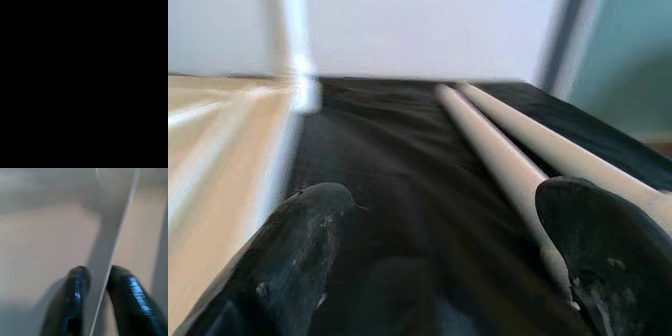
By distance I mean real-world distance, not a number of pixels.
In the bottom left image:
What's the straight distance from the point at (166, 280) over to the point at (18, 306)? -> 109 millimeters
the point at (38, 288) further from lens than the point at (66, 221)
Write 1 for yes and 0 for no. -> 0
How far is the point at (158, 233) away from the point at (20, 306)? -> 123 millimeters
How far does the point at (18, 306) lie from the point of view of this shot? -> 119 millimeters
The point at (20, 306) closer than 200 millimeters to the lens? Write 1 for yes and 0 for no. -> 1
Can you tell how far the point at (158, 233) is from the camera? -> 129 millimeters
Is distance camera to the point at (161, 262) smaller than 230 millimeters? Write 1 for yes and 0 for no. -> 1
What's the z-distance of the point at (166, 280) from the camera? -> 107 millimeters
